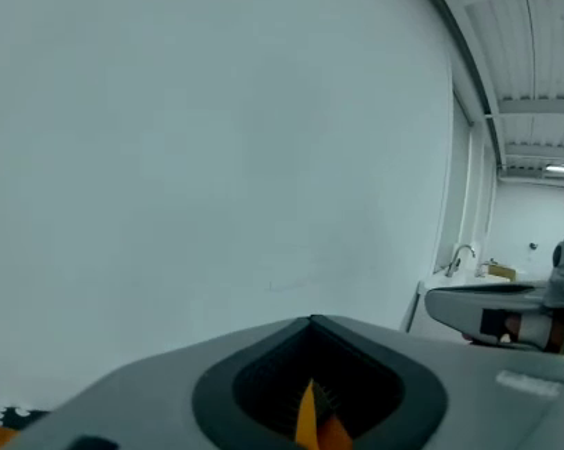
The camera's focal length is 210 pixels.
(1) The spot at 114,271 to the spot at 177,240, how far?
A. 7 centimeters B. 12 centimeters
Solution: B. 12 centimeters
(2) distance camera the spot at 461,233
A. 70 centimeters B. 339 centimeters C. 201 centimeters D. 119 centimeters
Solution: C. 201 centimeters
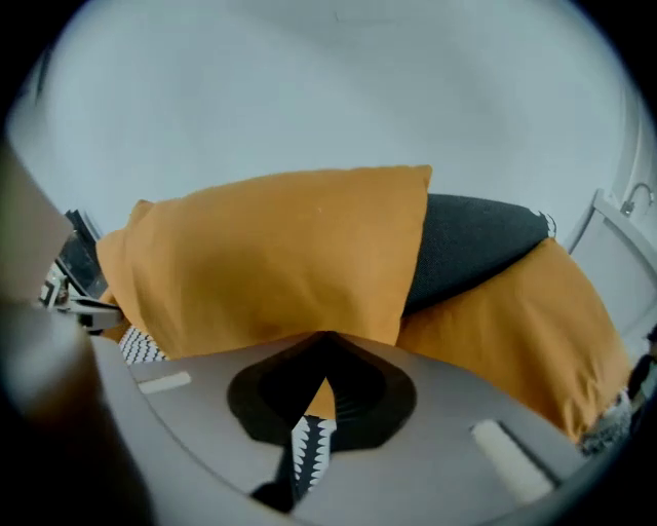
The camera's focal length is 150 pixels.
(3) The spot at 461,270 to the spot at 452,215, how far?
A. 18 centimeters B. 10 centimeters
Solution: B. 10 centimeters
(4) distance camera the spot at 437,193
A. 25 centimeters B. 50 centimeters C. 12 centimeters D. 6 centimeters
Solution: A. 25 centimeters
